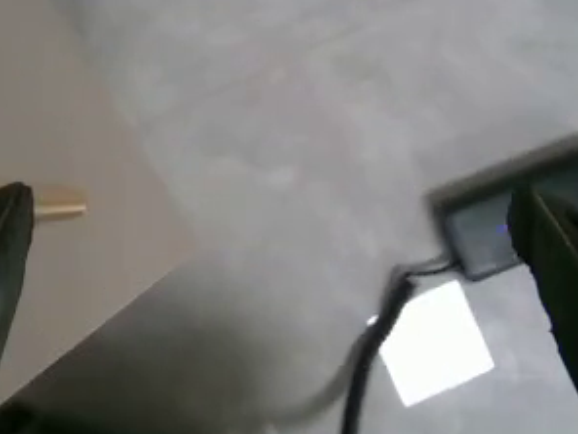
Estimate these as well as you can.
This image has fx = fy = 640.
the camera and the spot at pixel 366,305 more than 500 mm apart? Yes or no? -> Yes.
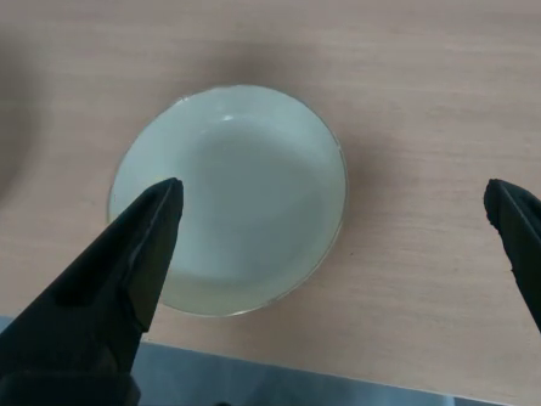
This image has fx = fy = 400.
the camera and the shallow dish located at 229,199 more than 400 mm apart? Yes or no? -> No.
